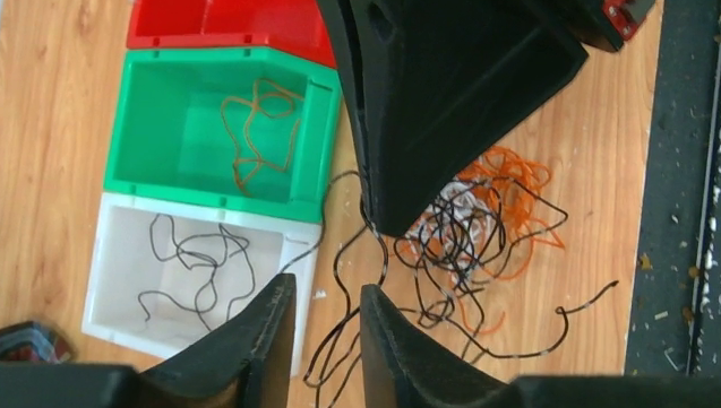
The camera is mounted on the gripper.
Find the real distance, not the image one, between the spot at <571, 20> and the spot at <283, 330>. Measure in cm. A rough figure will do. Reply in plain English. The distance of the spot at <571, 20> from the spot at <283, 330> is about 11 cm.
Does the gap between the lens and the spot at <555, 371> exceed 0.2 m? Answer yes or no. Yes.
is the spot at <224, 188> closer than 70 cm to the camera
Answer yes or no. Yes.
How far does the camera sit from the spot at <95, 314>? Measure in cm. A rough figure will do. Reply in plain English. In camera coordinates, the spot at <95, 314> has a depth of 39 cm.
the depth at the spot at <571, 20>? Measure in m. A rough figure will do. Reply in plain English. Seen from the camera, the spot at <571, 20> lies at a depth of 0.13 m.
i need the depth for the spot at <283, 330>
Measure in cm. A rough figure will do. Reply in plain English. In this image, the depth of the spot at <283, 330> is roughly 12 cm.
